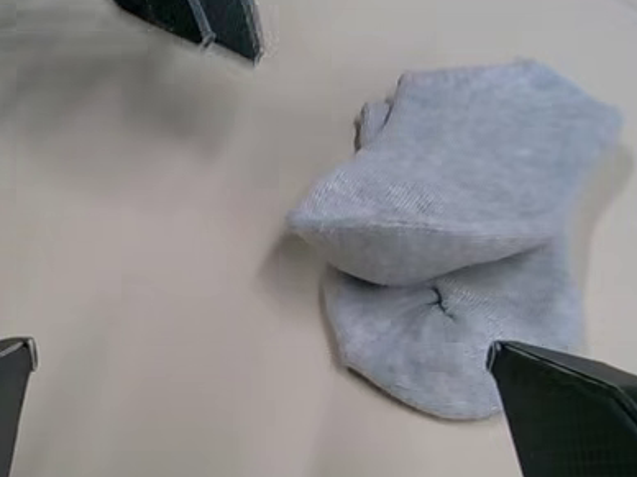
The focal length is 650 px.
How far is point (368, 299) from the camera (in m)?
0.205
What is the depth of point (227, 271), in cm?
21.8
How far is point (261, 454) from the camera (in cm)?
17.0
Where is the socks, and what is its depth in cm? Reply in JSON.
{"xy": [473, 238], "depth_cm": 18.7}
